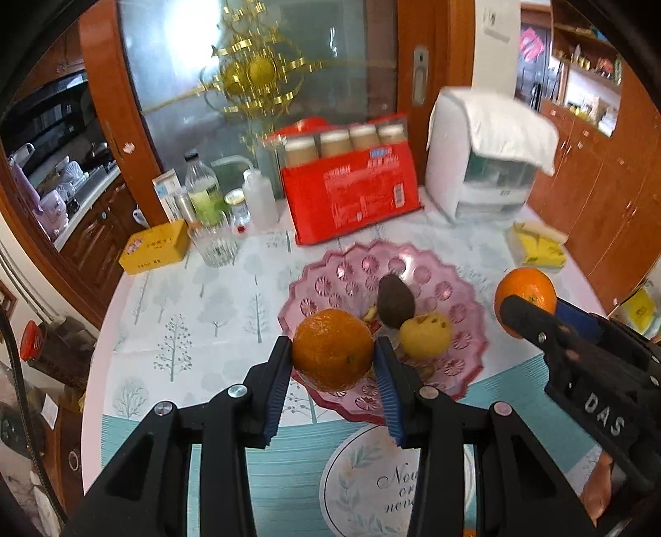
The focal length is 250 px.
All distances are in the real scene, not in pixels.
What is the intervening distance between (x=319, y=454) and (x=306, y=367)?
0.247 meters

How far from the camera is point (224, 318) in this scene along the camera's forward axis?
0.405 metres

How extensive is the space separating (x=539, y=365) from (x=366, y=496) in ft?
1.112

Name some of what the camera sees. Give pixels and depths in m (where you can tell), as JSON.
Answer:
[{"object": "bruised yellow fruit", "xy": [426, 336], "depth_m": 0.290}, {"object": "avocado", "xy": [395, 300], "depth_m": 0.347}, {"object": "pink glass fruit bowl", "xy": [463, 314]}]

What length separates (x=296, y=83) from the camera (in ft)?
1.385

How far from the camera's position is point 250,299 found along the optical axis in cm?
42.7

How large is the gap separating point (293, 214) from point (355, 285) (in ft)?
0.572

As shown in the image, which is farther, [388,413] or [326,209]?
[326,209]

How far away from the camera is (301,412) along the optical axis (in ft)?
0.998

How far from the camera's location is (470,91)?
32.1cm

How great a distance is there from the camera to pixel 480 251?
0.464m

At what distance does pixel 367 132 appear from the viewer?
429mm

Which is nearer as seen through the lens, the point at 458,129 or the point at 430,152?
the point at 458,129

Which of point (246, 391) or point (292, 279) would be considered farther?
point (292, 279)

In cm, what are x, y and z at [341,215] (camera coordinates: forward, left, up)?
(46.2, -2.2, 12.0)

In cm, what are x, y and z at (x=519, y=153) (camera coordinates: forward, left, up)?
(33.7, -36.5, 24.3)

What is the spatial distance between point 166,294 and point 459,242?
61.9 cm

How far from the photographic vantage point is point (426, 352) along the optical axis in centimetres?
29.0
